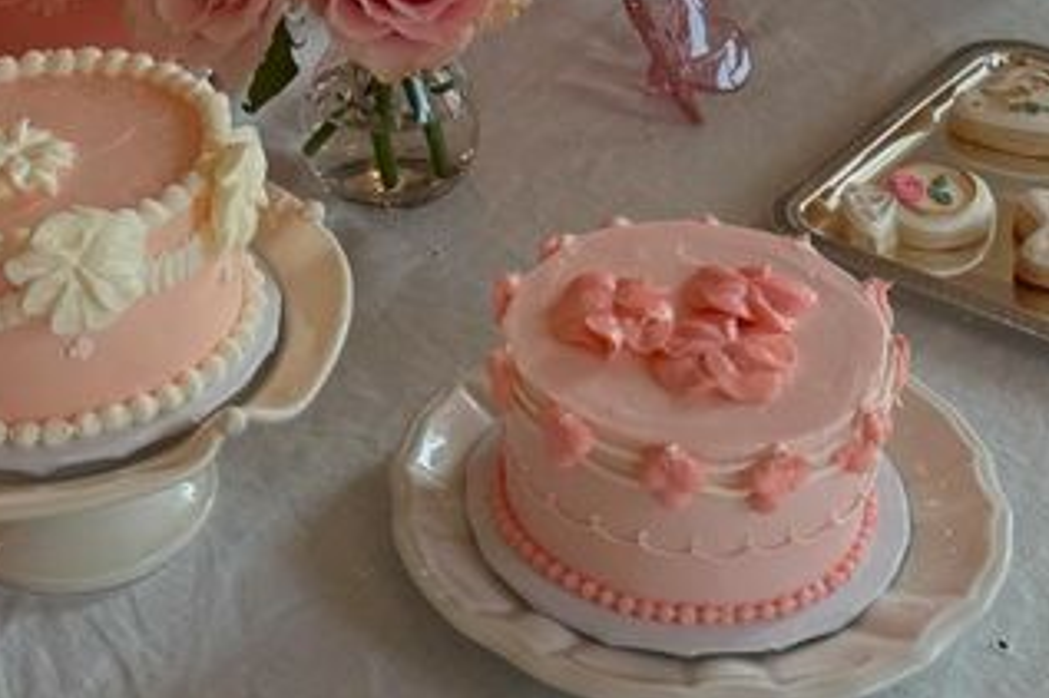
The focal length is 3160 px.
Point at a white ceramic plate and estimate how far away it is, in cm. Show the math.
Position in the image: (716, 683)
Opposite edges: (411, 577), (1001, 583)
Apparent size = √((1001 - 411)² + (583 - 577)²) = 590 px
Physical size ≈ 20.1 cm
Depth = focal length · physical size / apparent size = 3160 · 20.1 / 590 = 107.7 cm
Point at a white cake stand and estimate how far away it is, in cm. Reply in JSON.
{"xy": [67, 504], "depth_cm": 106.0}
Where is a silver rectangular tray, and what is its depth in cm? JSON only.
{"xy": [994, 276], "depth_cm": 127.3}
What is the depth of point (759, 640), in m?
1.05
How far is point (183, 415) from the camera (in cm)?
108.9
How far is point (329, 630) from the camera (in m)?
1.11
